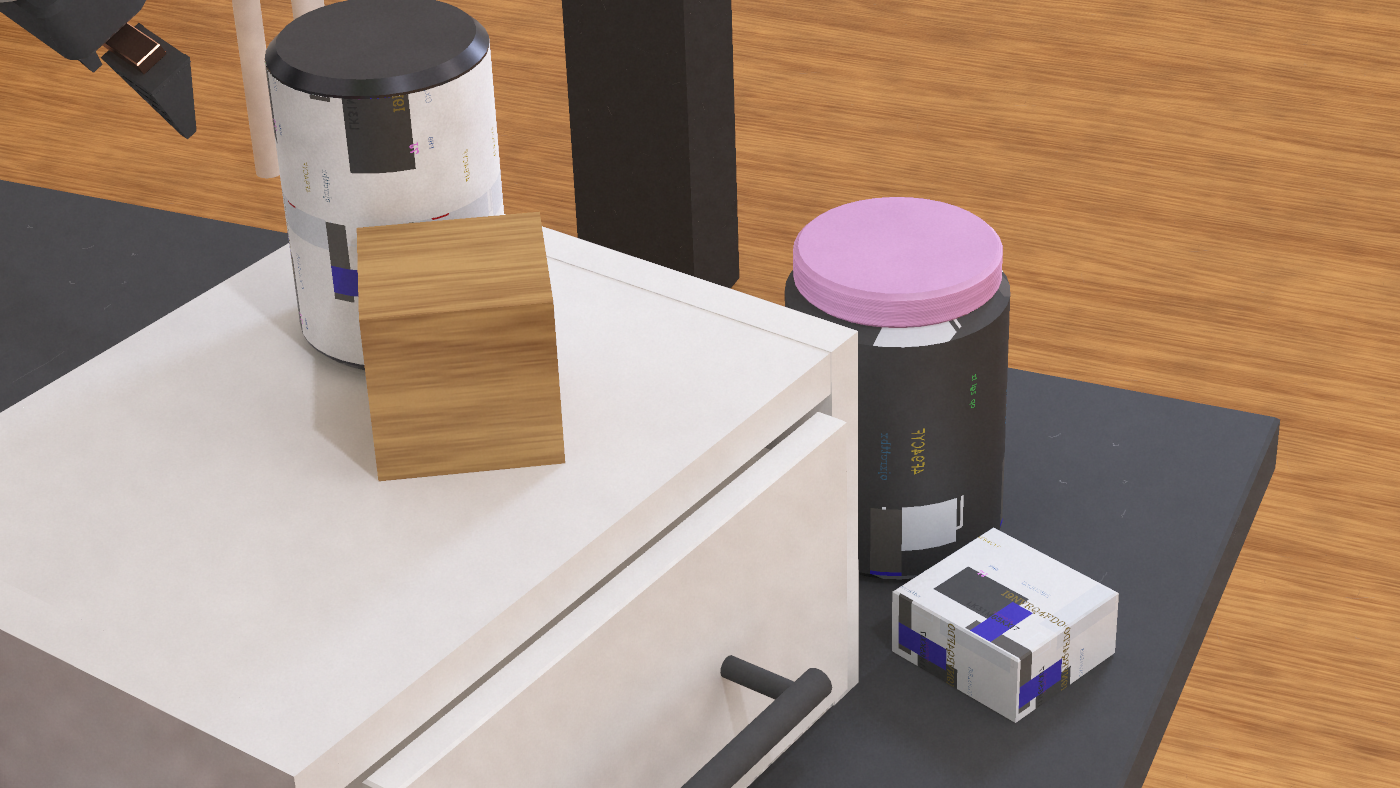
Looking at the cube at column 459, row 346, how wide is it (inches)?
2.4

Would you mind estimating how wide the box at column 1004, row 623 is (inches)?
2.8

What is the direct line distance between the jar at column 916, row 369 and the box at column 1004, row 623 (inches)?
4.0

